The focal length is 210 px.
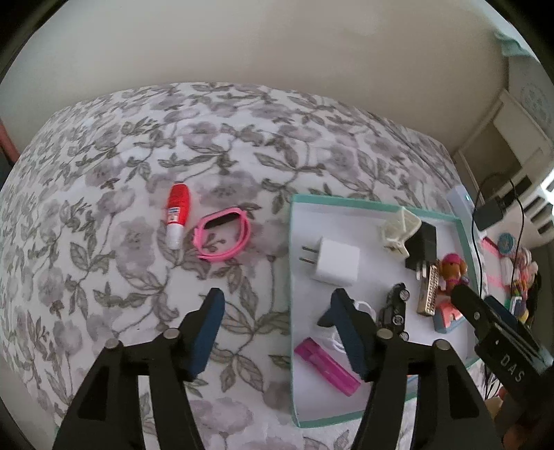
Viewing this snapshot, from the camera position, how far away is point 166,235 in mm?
212

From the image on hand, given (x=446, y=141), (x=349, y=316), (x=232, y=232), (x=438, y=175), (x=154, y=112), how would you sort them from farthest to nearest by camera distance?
1. (x=446, y=141)
2. (x=438, y=175)
3. (x=154, y=112)
4. (x=232, y=232)
5. (x=349, y=316)

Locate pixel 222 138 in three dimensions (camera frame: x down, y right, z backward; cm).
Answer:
(-13.9, -7.6, -26.9)

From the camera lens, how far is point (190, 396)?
0.149m

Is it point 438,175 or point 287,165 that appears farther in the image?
point 438,175

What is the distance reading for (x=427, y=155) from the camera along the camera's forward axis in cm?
35.0

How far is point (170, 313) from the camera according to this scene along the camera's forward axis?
181mm

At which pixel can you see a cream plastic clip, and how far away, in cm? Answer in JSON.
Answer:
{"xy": [398, 227], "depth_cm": 20.3}

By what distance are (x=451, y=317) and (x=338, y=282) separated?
0.565ft

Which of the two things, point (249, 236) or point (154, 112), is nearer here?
point (249, 236)

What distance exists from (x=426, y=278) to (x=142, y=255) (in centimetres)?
33.9

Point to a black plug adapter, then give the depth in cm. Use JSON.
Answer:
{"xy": [421, 250], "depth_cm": 20.4}

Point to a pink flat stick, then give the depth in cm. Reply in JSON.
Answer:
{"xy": [327, 367], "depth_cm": 16.8}

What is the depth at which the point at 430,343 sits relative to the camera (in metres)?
0.191

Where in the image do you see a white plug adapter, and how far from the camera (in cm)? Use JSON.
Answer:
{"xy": [334, 260], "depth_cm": 19.4}

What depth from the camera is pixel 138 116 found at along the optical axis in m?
0.293

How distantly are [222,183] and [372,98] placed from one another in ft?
1.355

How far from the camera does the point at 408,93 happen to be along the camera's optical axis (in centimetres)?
34.1

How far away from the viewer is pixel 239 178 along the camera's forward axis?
25.2cm

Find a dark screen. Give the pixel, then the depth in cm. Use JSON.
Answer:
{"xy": [223, 219], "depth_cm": 21.7}

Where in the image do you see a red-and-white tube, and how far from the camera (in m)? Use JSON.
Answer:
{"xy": [176, 215], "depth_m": 0.204}

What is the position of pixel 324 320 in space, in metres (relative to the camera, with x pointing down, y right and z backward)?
(0.076, 0.045, -0.182)

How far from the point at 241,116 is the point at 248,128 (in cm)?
3.7
